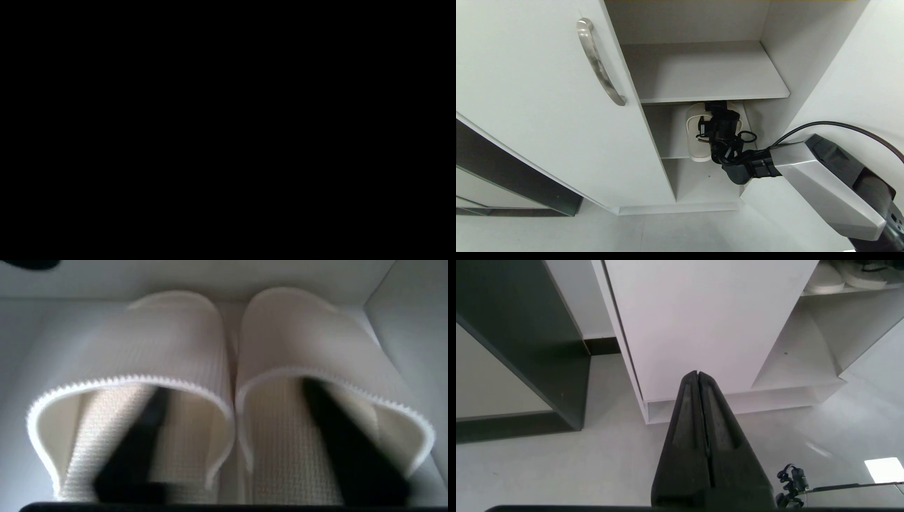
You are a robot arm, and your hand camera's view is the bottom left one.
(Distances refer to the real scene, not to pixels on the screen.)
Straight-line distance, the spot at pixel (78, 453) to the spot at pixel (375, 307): 21.5 centimeters.
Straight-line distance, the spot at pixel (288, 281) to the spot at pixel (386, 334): 7.9 centimeters.
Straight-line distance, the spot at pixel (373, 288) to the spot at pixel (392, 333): 4.2 centimeters.
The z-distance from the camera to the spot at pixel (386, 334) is 15.9 centimeters.
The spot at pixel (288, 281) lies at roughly 17.2 centimeters from the camera.
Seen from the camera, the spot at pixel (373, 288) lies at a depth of 17.1 centimeters.
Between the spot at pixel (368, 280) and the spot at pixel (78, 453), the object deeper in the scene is the spot at pixel (368, 280).
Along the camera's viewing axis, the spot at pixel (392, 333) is 15.4 centimeters out.
